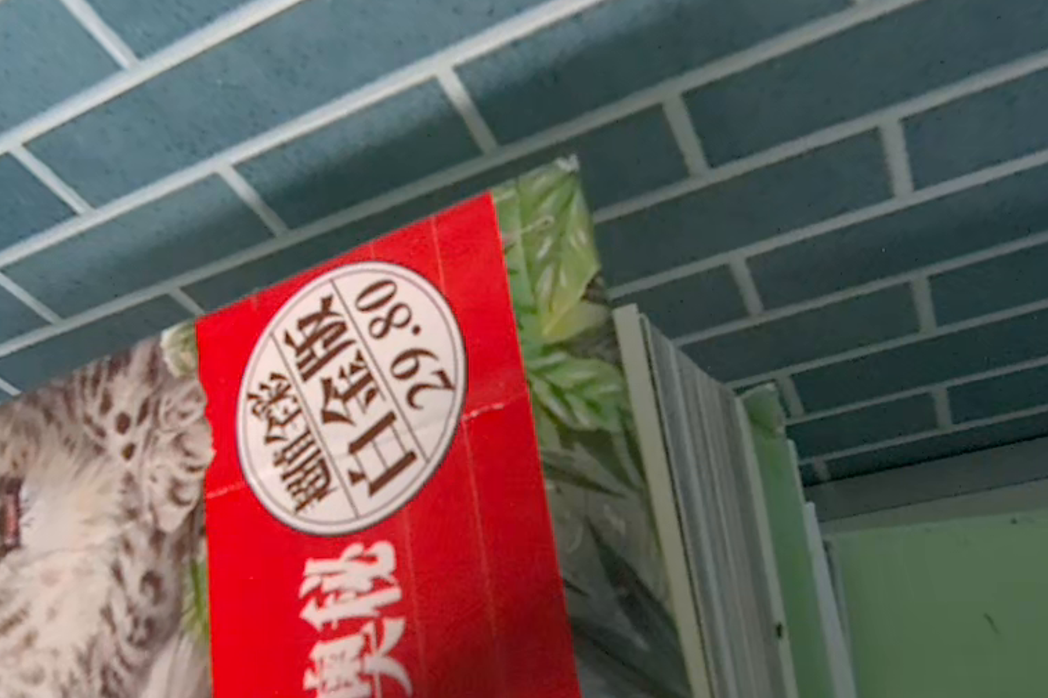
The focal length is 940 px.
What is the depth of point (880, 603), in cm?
17.3
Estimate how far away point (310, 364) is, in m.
0.13
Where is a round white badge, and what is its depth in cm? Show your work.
Pixel: (354, 389)
Opposite edges: (317, 533), (385, 262)
Apparent span = √((385 − 317)² + (533 − 262)²) = 279 px
Actual span ≈ 3.6 cm
Distance from the camera = focal length × actual span ÷ apparent span = 940 × 3.6 ÷ 279 = 12.1 cm
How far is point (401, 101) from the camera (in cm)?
31.5
